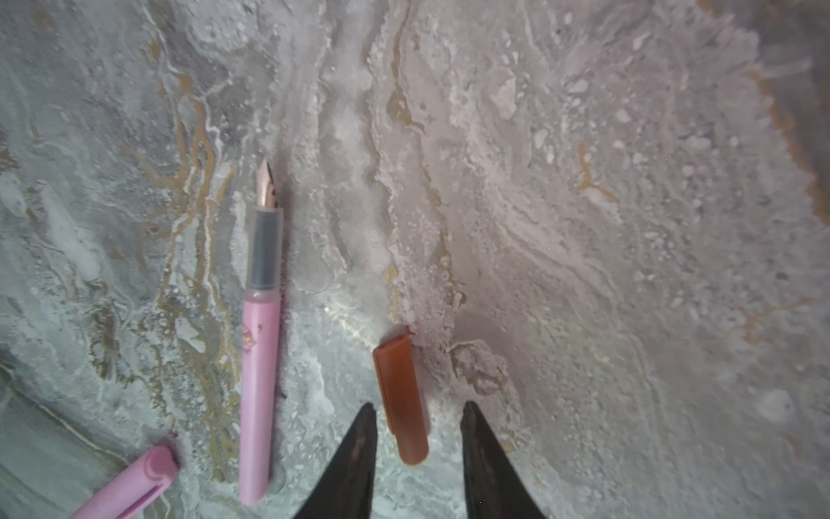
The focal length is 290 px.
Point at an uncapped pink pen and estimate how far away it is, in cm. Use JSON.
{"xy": [259, 381], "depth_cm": 10.6}
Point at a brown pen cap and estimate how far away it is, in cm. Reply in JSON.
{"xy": [399, 400], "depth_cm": 10.1}
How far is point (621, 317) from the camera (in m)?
0.095
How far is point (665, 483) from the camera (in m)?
0.101
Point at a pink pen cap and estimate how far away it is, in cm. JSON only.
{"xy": [135, 485], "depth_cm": 11.8}
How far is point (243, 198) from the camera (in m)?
0.107
